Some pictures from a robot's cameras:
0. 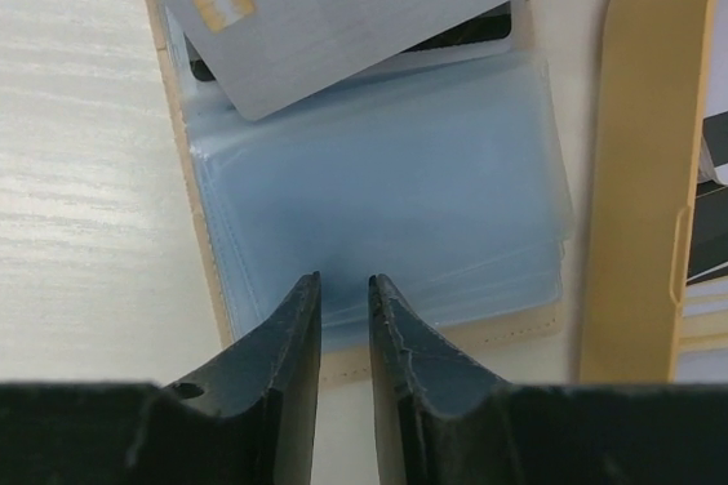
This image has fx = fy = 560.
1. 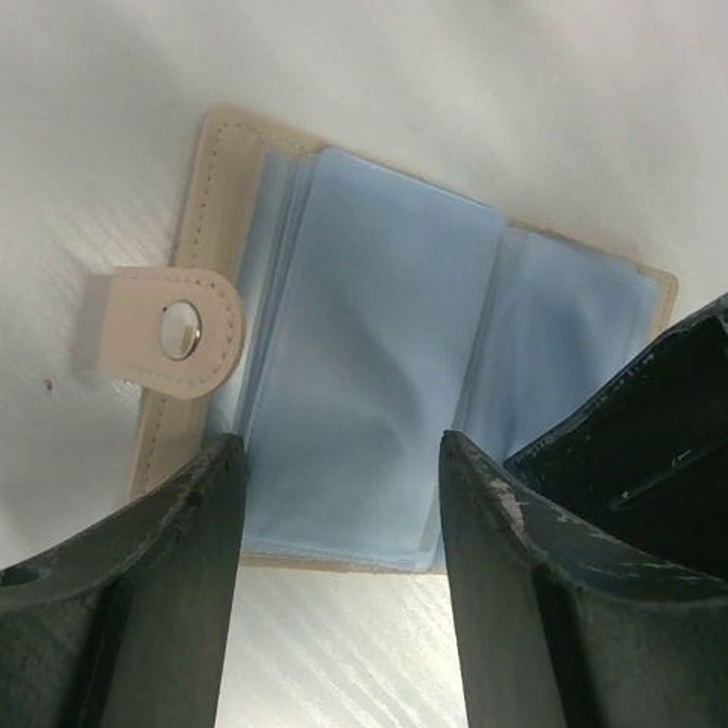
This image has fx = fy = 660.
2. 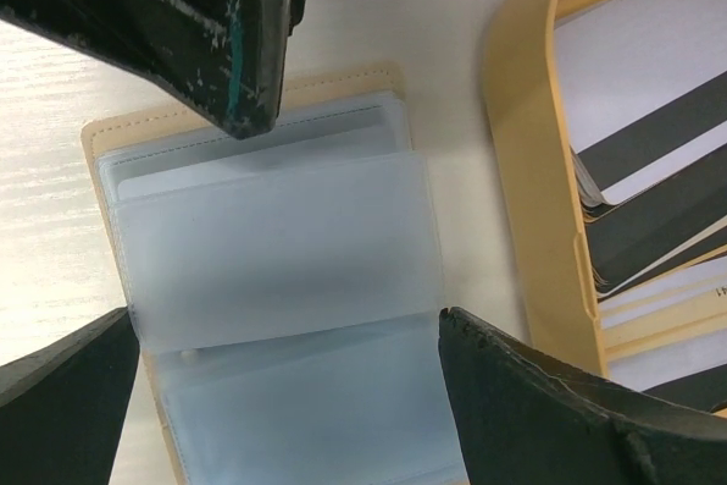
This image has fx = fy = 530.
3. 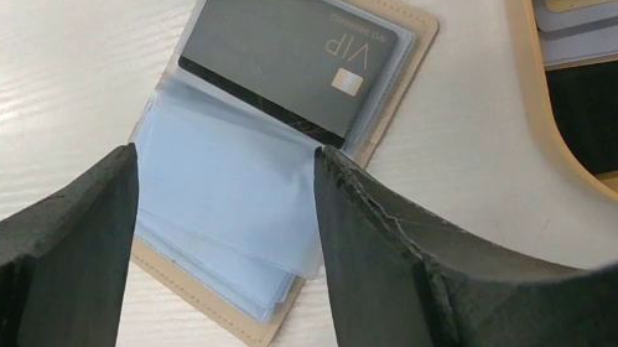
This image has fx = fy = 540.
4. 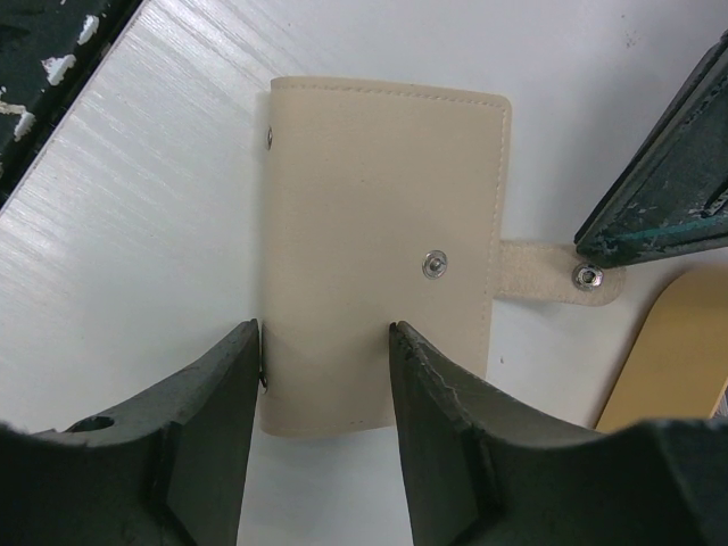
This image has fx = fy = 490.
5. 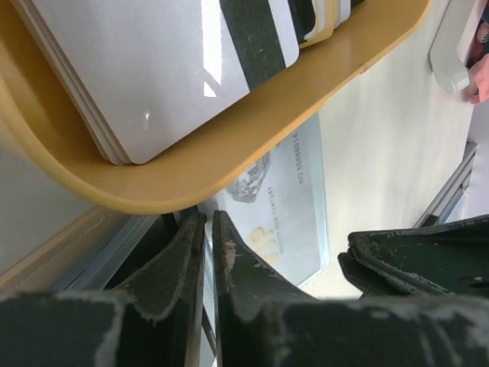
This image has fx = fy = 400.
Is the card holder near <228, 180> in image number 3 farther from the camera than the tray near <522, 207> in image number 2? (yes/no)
Yes.

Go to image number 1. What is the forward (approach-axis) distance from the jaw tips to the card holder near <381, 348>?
3.1 centimeters.

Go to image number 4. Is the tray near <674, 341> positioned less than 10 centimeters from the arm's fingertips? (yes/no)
No.

